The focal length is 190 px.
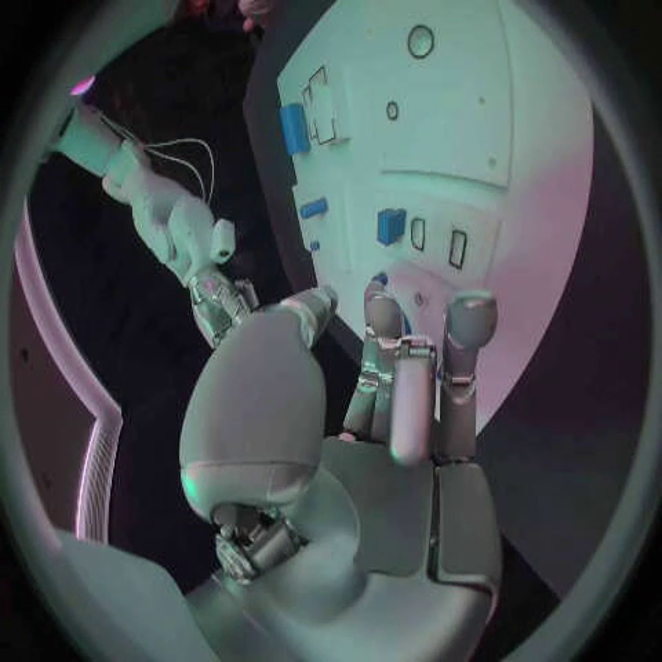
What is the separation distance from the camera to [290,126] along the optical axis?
0.609 ft

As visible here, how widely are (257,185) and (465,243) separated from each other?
607 mm

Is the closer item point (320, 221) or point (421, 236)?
point (421, 236)

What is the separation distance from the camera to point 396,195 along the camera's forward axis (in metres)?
0.139

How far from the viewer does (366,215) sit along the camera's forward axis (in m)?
0.183

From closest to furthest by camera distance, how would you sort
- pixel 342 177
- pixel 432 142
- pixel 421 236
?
1. pixel 432 142
2. pixel 421 236
3. pixel 342 177

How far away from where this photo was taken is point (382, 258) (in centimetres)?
19.0

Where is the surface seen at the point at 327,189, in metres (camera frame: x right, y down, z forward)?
(-0.008, -0.150, 0.222)

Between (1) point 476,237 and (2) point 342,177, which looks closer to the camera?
(1) point 476,237

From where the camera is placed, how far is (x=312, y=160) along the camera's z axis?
224 millimetres

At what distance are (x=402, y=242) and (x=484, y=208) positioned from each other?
7.9cm

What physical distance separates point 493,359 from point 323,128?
235 millimetres

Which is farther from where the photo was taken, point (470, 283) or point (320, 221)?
point (320, 221)

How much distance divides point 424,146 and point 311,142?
0.177m

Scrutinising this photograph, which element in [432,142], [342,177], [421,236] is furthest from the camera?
[342,177]

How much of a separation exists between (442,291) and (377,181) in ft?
0.325

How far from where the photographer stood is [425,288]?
0.153 meters

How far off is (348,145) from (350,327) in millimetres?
238

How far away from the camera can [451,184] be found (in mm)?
96

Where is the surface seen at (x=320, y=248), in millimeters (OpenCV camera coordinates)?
(-21, -112, 306)

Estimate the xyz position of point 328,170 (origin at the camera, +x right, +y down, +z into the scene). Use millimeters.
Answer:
(-5, -162, 203)

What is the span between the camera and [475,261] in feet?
0.338

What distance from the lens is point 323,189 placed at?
23.0 cm
